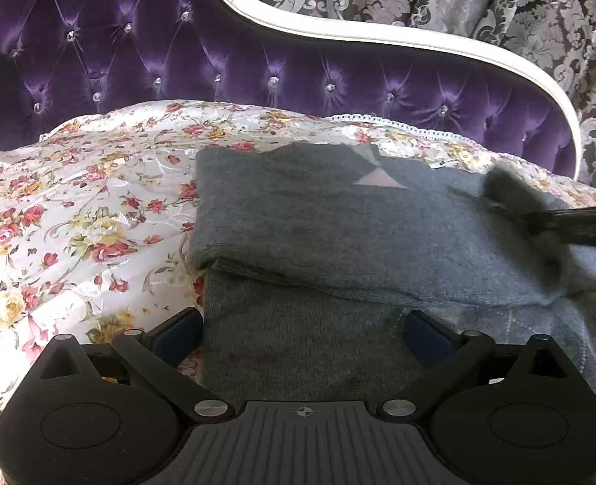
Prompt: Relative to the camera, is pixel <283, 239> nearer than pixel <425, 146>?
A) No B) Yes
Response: B

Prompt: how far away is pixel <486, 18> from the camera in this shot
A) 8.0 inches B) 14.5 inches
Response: B

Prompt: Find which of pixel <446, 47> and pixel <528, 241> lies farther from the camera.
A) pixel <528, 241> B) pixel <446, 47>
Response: B

